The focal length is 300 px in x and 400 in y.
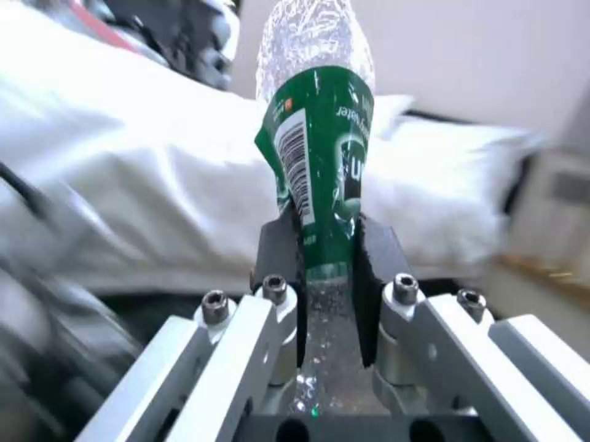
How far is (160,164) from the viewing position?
18.26 inches

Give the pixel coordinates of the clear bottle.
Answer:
(319, 140)

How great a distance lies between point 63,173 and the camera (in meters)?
0.40

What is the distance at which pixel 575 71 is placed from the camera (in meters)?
1.31

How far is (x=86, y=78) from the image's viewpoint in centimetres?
42.8

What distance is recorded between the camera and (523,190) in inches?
55.92

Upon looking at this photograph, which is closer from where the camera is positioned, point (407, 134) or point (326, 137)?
point (326, 137)

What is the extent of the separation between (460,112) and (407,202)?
109.7 centimetres

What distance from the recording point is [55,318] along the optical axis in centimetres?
17.2

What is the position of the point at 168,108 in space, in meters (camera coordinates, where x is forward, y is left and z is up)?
(0.480, 0.206, 0.138)

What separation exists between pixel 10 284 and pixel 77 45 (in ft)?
1.38

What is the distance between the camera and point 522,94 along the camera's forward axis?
145.3 centimetres

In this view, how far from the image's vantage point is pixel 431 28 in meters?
1.82

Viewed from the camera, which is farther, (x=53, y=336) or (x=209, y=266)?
(x=209, y=266)

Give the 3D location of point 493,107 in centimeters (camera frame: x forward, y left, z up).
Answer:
(155.2, -103.4, 45.2)

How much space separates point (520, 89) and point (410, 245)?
1100mm

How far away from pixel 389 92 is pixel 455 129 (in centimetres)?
61.0

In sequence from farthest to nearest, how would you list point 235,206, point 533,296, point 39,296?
point 533,296 > point 235,206 > point 39,296
